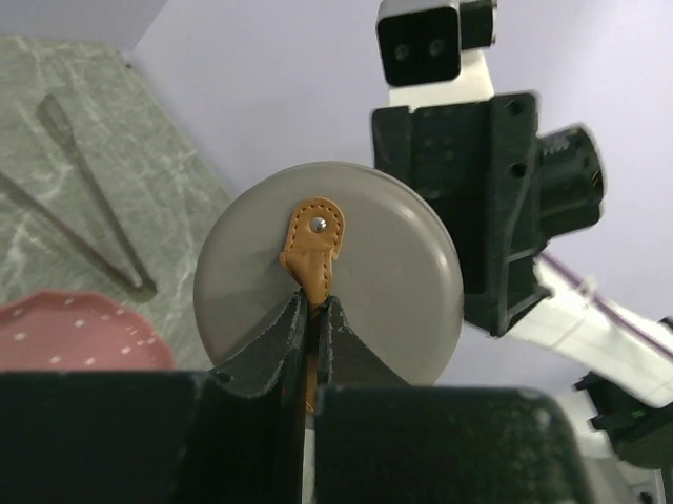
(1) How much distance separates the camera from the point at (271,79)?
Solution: 27.0in
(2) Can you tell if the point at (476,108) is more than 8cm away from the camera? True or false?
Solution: true
